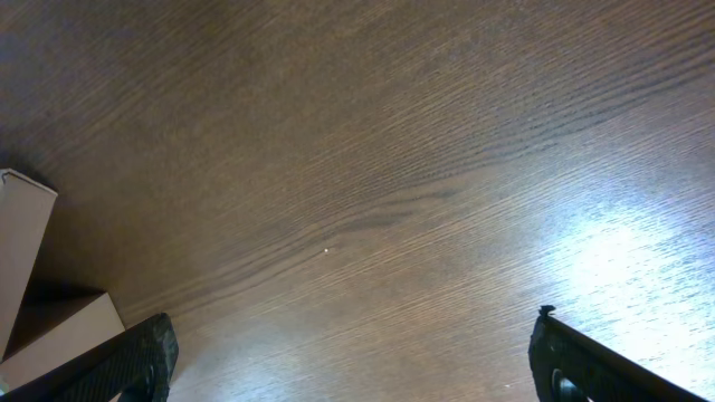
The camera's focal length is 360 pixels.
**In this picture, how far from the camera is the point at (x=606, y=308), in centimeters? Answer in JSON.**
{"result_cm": 28.3}

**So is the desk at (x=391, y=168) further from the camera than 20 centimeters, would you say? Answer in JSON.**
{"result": true}

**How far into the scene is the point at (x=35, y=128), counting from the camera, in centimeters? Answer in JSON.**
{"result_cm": 30.3}

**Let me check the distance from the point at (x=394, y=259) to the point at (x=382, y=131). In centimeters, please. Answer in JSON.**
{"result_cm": 10.3}

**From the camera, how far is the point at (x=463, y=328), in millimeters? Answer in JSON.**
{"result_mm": 305}

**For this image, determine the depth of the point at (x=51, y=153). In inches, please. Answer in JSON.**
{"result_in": 12.1}

